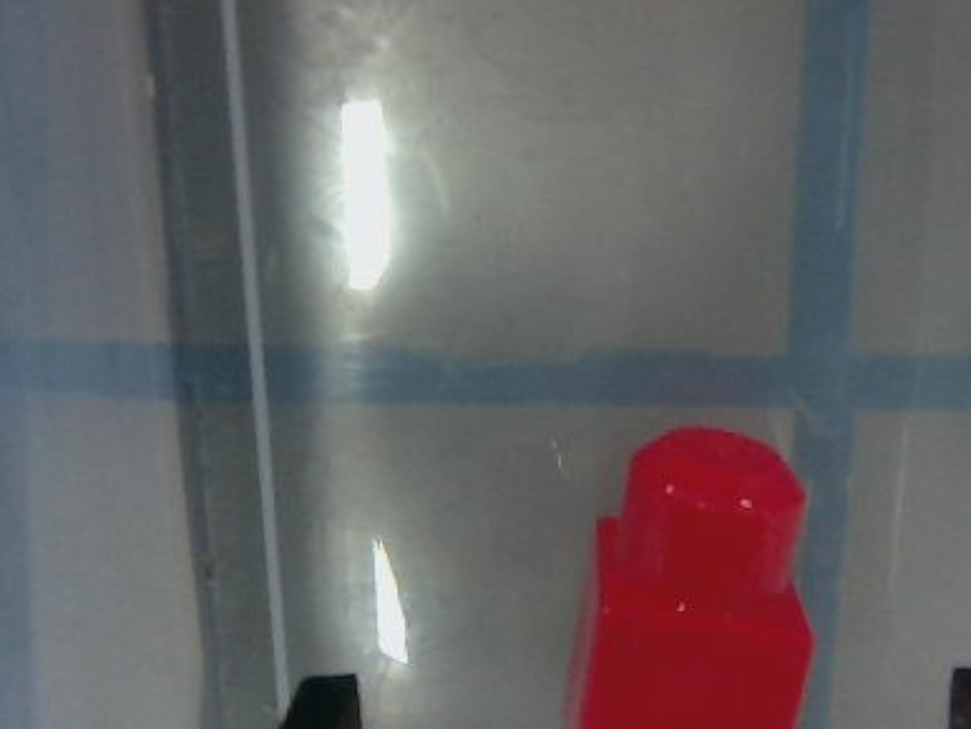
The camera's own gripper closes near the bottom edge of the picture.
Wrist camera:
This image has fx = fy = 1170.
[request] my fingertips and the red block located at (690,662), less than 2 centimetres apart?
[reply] yes
